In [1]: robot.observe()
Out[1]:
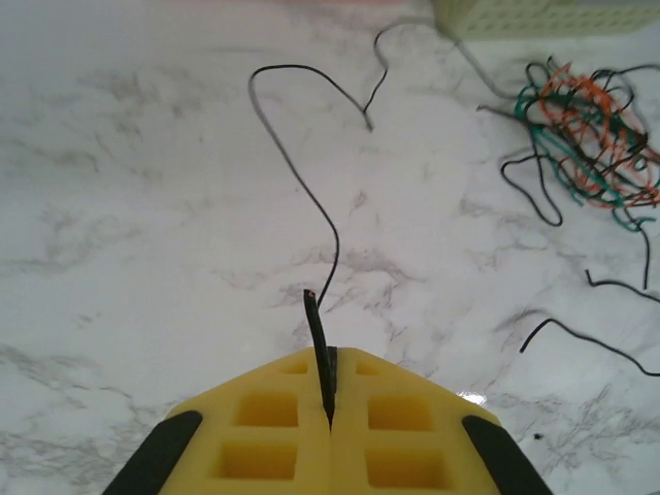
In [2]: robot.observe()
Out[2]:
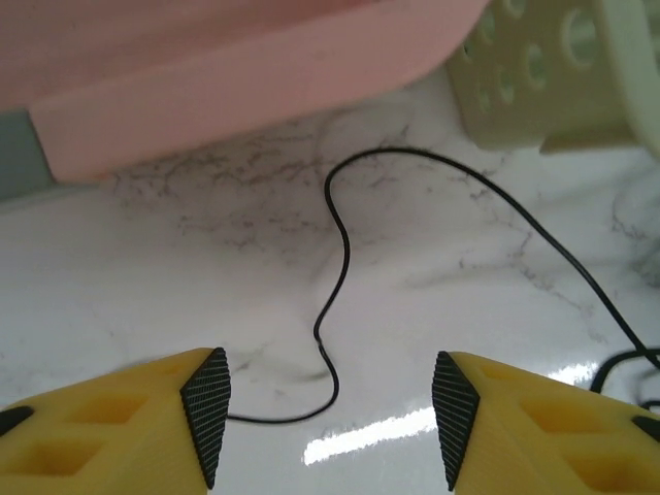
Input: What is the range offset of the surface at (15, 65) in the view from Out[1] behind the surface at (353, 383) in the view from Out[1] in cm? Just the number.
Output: 17.6
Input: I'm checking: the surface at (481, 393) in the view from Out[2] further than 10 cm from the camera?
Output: no
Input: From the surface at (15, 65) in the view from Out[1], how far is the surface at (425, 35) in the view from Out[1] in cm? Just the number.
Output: 28.6
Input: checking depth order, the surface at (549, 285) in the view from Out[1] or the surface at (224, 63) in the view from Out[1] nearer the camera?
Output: surface at (224, 63) in the view from Out[1]
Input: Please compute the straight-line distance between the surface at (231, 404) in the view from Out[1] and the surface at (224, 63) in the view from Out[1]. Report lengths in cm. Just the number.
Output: 26.8
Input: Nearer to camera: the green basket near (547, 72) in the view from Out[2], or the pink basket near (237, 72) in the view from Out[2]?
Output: pink basket
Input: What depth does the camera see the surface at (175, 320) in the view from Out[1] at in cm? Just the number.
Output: 26.4
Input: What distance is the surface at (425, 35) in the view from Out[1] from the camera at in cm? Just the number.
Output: 31.5
